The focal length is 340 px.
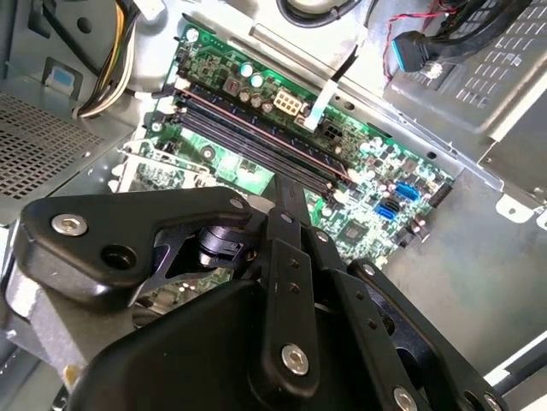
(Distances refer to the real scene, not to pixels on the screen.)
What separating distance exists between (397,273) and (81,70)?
310 millimetres

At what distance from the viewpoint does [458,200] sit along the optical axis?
0.913ft

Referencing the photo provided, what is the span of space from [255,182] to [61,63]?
0.170 m

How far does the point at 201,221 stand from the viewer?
99 millimetres

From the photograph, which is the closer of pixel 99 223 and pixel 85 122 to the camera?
pixel 99 223

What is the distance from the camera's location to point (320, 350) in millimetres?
74

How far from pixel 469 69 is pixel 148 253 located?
0.572 feet

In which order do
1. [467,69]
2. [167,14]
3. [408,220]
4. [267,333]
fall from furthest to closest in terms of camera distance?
[408,220] → [167,14] → [467,69] → [267,333]

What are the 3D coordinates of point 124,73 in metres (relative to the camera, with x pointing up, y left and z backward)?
(0.095, 0.107, -0.241)

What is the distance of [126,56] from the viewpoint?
9.44 inches

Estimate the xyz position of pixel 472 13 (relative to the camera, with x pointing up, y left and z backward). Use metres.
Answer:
(0.103, -0.107, -0.180)

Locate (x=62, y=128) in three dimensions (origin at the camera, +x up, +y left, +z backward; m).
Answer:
(0.050, 0.138, -0.220)

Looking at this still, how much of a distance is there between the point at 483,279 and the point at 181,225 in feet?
0.729

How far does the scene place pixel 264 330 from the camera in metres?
0.066

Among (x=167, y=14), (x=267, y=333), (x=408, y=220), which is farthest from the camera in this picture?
(x=408, y=220)

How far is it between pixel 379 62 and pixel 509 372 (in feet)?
0.699

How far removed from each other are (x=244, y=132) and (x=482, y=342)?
0.708 feet

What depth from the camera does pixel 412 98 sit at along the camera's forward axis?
21.4 cm

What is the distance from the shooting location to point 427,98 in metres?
0.195

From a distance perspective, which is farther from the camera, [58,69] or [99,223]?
[58,69]

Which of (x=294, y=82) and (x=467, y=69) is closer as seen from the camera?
(x=467, y=69)

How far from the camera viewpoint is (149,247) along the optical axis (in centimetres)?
7.5

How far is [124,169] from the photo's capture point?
9.86 inches
